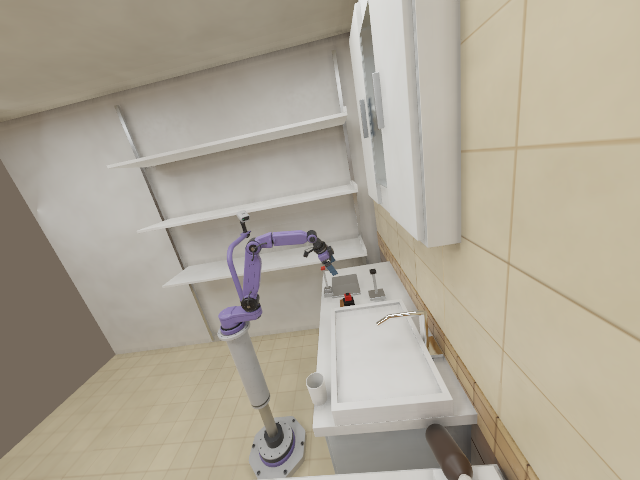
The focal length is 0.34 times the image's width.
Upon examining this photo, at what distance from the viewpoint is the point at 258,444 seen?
1485 millimetres

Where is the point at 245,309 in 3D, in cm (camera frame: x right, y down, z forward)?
(-36.3, 33.8, 114.1)

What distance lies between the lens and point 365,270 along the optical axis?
172.5 centimetres

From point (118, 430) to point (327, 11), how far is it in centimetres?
339.9

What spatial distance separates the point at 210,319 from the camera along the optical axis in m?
2.607

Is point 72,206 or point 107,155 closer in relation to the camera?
point 107,155

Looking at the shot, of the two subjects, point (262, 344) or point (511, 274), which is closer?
point (511, 274)

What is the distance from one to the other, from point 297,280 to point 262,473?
1405 millimetres

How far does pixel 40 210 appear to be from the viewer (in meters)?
2.276

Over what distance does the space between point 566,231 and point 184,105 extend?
2419mm

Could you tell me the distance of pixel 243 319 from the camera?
1167 millimetres

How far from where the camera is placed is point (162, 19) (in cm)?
122.1

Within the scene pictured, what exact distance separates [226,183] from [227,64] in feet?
2.984

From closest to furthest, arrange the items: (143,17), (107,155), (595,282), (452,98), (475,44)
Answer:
(595,282) → (475,44) → (452,98) → (143,17) → (107,155)

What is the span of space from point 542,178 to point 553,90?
0.119 meters

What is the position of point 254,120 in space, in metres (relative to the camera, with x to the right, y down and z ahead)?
(-0.541, -0.987, 1.936)

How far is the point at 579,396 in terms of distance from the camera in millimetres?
361

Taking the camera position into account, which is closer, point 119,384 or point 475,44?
point 475,44

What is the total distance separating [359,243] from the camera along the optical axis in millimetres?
2052

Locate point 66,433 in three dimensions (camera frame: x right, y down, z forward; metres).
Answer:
(-2.109, 1.610, 1.950)

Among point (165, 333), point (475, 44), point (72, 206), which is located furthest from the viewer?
point (165, 333)

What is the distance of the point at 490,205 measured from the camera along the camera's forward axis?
49.5 cm

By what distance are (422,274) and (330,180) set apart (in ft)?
4.198
